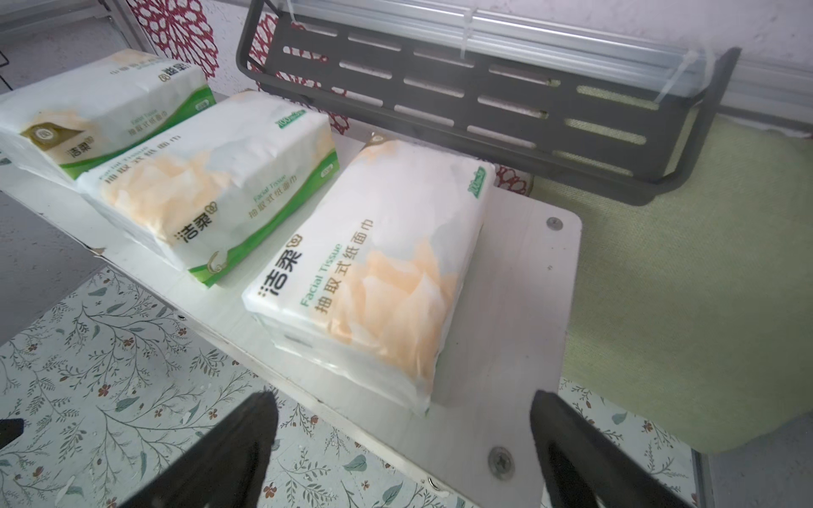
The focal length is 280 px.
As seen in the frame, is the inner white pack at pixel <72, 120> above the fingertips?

yes

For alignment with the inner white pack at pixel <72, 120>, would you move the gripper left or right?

left

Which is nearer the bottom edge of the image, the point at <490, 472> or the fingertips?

the point at <490, 472>

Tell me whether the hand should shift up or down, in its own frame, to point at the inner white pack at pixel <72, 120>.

up

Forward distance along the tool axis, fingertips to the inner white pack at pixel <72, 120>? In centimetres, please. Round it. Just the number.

16

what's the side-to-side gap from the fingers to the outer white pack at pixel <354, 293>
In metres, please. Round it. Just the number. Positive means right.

-0.02

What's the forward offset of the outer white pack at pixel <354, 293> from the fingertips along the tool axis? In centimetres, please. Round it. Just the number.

4

